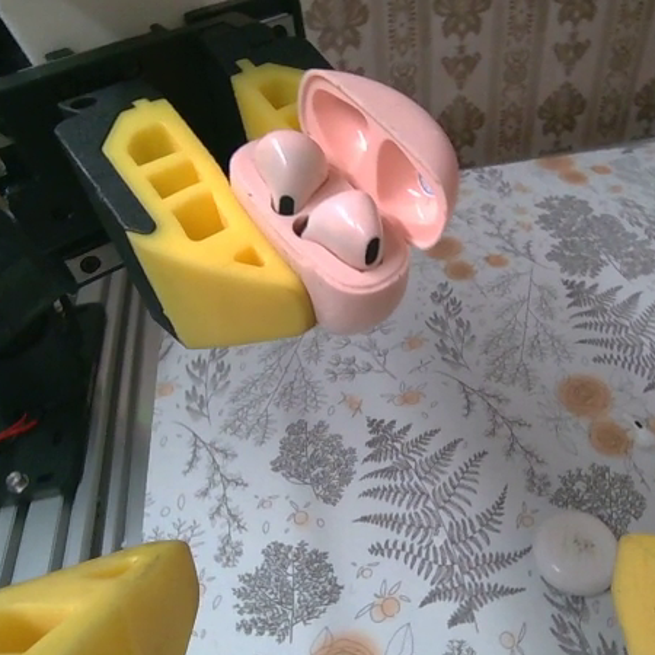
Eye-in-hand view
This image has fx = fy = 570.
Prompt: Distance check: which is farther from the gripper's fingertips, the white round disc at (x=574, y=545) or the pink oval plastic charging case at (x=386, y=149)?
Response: the white round disc

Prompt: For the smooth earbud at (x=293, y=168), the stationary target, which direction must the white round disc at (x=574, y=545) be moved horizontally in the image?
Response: left

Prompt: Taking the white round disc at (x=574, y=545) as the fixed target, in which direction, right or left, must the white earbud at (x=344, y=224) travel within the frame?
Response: right

